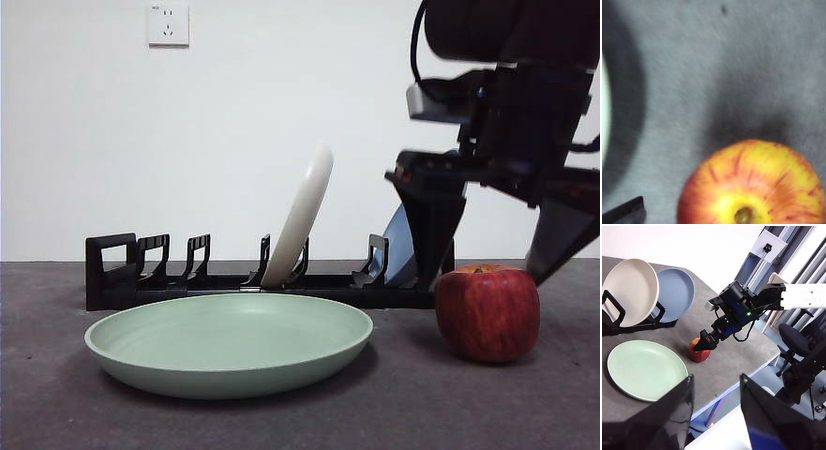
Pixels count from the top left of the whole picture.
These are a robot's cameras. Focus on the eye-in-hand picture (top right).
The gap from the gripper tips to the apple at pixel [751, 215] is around 10 millimeters.
